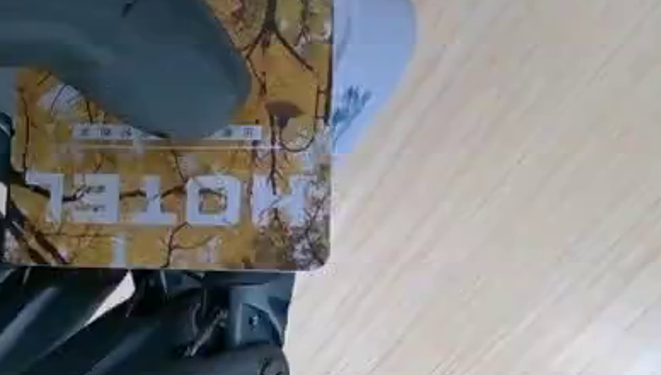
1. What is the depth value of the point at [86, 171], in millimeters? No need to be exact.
117
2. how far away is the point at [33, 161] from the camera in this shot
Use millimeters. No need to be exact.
116
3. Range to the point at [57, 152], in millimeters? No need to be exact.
117
